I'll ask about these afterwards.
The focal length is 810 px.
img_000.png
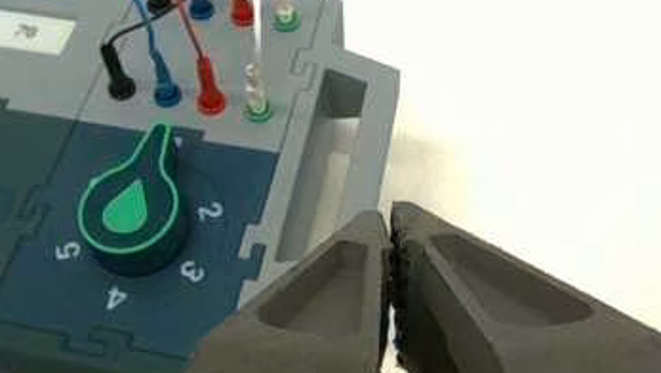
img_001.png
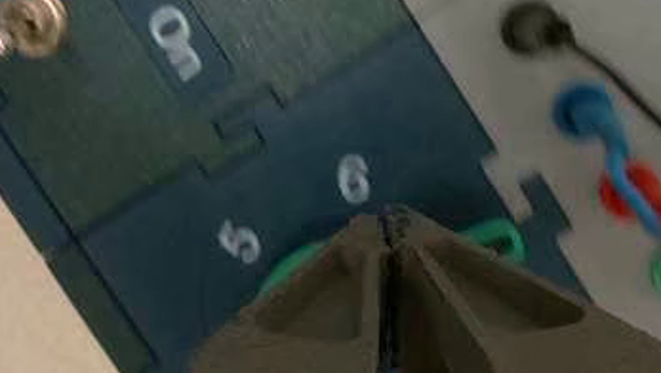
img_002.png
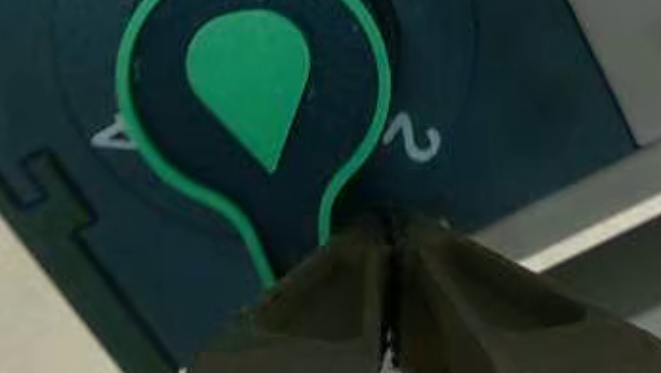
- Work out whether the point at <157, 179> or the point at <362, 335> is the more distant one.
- The point at <157, 179>
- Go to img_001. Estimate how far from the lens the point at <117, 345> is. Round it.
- 21 centimeters
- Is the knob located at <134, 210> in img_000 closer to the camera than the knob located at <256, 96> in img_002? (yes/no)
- No
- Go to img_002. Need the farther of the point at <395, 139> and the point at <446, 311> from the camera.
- The point at <395, 139>
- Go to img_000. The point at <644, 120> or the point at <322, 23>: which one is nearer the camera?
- The point at <322, 23>
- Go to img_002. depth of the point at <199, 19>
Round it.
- 12 centimeters
